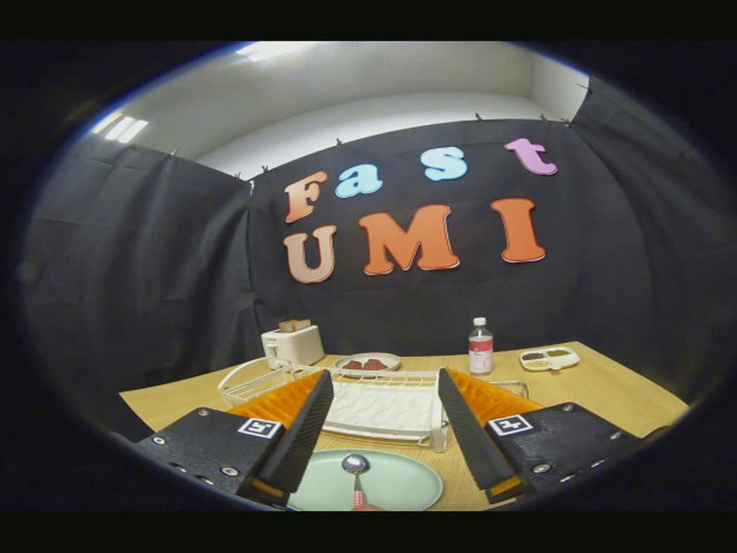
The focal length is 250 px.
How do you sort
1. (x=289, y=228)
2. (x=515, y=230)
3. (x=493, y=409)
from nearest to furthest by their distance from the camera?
(x=493, y=409) → (x=515, y=230) → (x=289, y=228)

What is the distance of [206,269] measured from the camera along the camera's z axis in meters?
1.008

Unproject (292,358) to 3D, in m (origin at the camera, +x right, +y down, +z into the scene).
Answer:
(-0.228, 0.274, 0.683)

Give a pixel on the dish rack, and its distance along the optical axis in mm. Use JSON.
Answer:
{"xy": [378, 407], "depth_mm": 431}

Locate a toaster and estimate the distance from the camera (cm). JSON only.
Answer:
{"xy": [292, 344], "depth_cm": 68.9}

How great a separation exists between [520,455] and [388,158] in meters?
1.082

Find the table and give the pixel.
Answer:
(616, 392)

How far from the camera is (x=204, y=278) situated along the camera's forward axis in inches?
39.11

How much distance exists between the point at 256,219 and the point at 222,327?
642 mm

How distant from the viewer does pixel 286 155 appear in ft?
4.743

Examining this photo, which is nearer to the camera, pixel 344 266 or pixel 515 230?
pixel 515 230

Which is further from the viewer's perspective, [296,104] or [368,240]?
[296,104]

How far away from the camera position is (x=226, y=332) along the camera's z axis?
3.332 ft

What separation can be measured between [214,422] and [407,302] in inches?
32.26

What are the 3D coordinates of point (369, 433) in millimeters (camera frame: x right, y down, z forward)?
(-1, 279, 319)

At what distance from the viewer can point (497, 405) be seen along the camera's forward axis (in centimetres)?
8.3

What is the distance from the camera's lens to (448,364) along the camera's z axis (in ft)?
2.188

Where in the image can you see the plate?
[401, 488]

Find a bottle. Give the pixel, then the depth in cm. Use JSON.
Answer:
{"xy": [480, 347], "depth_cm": 54.0}

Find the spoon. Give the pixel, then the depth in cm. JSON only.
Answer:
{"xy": [355, 470], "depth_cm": 22.5}

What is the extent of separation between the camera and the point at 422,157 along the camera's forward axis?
2.863ft

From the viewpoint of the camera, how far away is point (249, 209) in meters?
1.221

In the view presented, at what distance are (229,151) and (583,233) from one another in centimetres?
249.7
